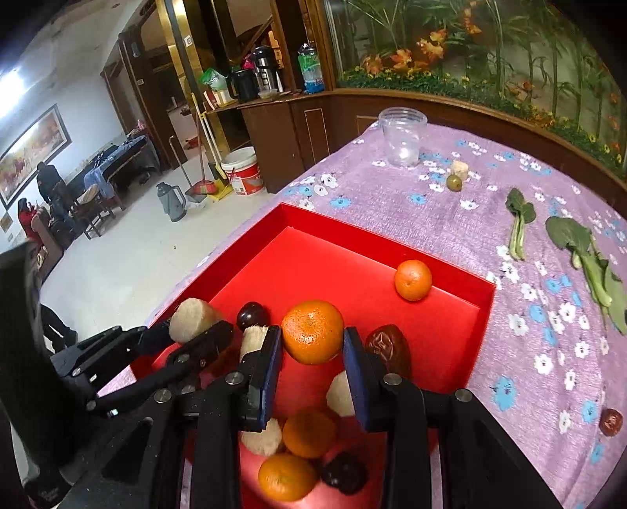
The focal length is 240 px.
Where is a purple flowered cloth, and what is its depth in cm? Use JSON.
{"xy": [431, 219], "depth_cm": 25.2}
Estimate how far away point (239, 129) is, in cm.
173.9
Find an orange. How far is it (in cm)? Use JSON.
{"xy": [312, 331], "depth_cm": 11.0}
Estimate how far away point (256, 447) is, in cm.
12.1
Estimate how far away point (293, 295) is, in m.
0.219
